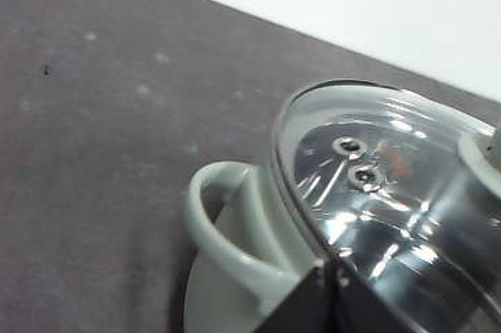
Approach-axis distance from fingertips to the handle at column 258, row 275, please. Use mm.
The forward distance from the fingertips along the gripper's pointing direction to the handle at column 258, row 275 is 92 mm.
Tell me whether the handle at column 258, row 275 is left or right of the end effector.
To center on the handle at column 258, row 275, the arm must translate left.
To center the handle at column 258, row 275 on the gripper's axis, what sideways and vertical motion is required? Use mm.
Aligning the claw with the handle at column 258, row 275 in gripper coordinates takes 28 mm left and 54 mm down.
